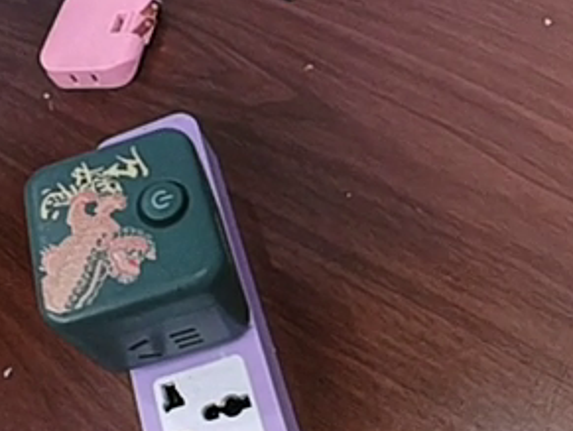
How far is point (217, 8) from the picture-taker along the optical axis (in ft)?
1.15

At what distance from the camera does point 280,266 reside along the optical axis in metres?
0.27

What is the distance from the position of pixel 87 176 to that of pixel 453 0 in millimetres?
217

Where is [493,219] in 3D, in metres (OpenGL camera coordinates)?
(0.085, -0.002, -0.266)

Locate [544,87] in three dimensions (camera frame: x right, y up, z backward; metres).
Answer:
(0.120, 0.058, -0.290)

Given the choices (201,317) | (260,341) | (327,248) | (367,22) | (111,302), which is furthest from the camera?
(367,22)

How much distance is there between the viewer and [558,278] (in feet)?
0.82

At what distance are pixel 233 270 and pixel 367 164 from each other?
4.52 inches

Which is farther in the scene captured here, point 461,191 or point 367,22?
point 367,22

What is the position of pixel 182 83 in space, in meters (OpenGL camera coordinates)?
(-0.053, 0.066, -0.330)

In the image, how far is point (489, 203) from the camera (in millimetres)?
270

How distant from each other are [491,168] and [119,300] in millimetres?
171

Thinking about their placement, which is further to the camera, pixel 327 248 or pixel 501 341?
pixel 327 248

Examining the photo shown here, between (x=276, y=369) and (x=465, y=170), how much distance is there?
0.12m

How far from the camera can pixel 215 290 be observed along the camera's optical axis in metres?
0.19

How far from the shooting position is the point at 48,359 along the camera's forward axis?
27.3cm

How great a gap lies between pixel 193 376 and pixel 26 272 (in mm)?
115

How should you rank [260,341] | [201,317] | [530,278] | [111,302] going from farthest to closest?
[530,278] > [260,341] > [201,317] > [111,302]

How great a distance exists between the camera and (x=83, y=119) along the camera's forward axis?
0.33 metres

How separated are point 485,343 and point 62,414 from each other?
173 millimetres

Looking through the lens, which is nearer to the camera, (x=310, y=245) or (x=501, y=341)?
(x=501, y=341)

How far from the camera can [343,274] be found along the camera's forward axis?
268mm

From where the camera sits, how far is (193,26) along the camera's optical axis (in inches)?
13.68
